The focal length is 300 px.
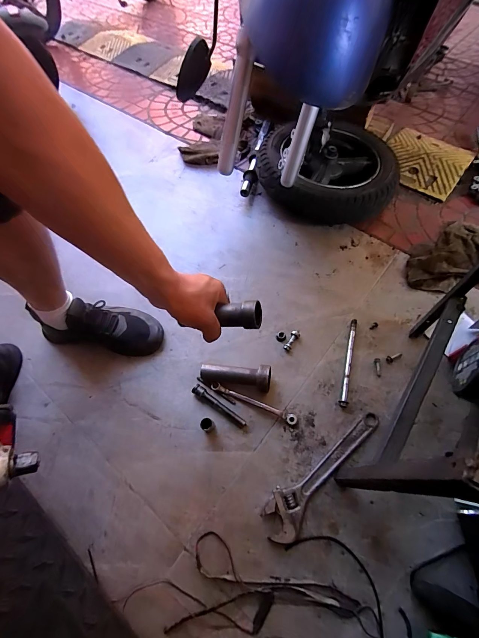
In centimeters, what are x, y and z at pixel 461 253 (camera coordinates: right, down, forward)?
(54.8, -16.3, 74.0)

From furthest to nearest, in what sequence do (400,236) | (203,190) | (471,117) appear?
(471,117) > (203,190) > (400,236)

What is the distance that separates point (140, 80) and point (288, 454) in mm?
1491

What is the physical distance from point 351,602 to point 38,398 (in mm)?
699

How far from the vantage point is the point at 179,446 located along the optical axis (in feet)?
1.962

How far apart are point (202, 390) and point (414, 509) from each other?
0.435 meters

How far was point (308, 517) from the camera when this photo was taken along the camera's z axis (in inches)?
20.91

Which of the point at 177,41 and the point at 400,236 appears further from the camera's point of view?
the point at 177,41

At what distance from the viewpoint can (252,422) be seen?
1.971ft

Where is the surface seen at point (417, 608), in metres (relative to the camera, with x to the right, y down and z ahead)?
(0.277, 0.451, 0.467)

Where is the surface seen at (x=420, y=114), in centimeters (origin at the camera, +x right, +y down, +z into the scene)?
(68.9, -77.8, 114.4)

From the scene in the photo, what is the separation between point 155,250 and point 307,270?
48.2 cm

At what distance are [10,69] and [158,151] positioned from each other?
880mm

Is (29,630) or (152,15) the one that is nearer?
(29,630)

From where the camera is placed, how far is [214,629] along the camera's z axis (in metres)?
0.472

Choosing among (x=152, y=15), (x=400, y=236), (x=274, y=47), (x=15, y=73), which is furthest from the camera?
(x=152, y=15)

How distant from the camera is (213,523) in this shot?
21.08 inches

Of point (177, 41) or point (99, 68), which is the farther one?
point (177, 41)

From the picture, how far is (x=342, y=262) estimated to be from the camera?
2.479ft

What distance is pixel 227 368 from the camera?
624mm

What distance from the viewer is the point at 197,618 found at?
0.481 metres

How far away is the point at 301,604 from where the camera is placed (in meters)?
0.477

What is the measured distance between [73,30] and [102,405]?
72.19 inches
